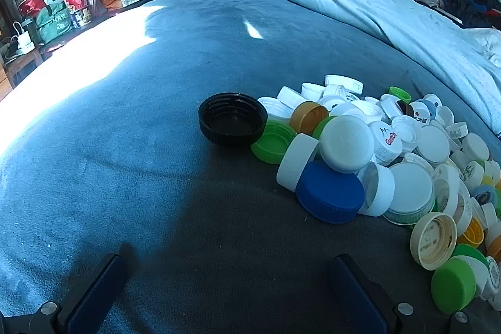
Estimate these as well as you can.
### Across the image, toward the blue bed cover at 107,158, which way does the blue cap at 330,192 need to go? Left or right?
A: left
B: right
A

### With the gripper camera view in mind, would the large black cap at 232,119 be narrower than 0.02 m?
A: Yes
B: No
B

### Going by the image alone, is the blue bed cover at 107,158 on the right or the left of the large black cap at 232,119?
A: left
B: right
A

